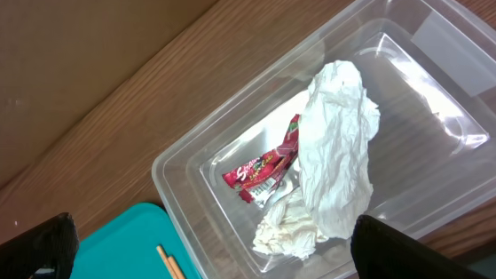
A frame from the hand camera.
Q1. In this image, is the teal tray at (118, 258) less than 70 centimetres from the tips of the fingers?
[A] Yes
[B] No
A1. [A] Yes

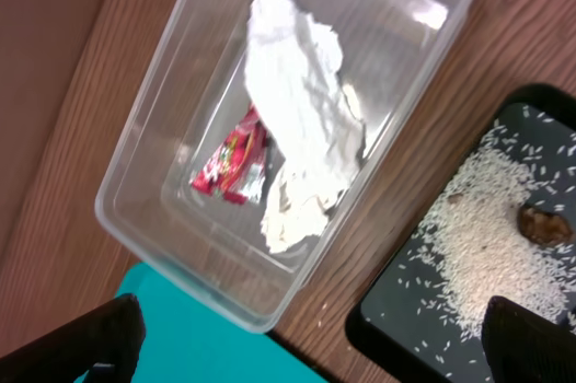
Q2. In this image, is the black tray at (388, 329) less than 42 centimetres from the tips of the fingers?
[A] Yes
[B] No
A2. [A] Yes

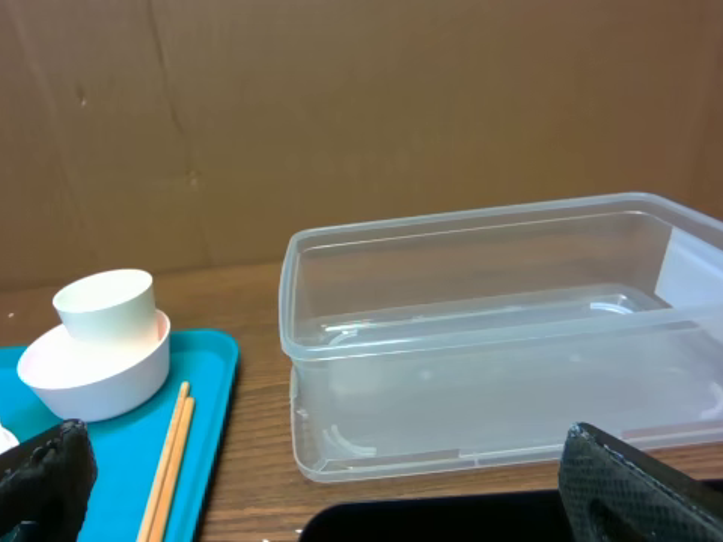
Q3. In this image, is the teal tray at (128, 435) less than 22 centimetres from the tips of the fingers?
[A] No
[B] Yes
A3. [A] No

